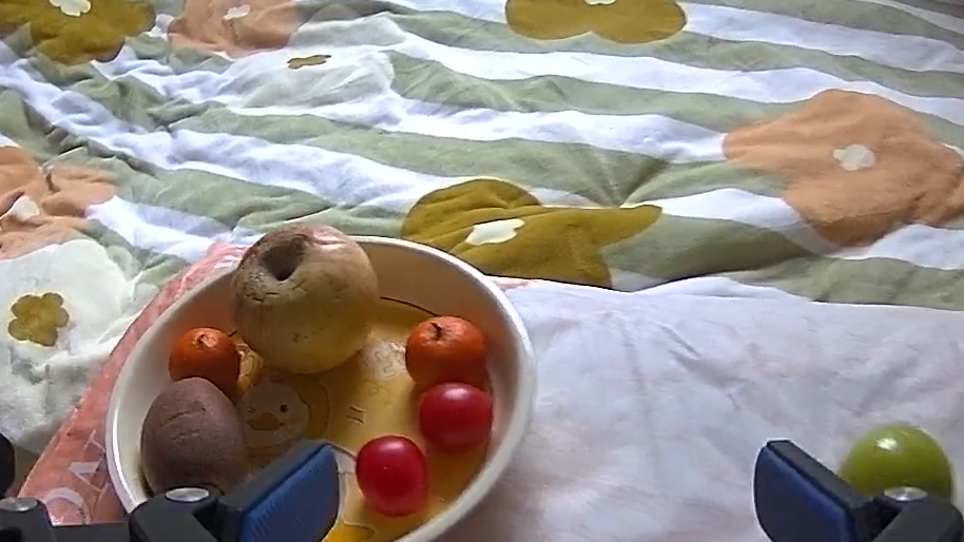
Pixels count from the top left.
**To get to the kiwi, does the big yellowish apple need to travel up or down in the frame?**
down

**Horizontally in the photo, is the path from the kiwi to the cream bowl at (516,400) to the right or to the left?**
right

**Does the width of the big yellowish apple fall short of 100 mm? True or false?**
True.

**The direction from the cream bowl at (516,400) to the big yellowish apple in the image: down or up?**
up

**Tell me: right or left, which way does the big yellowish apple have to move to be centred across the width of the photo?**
right

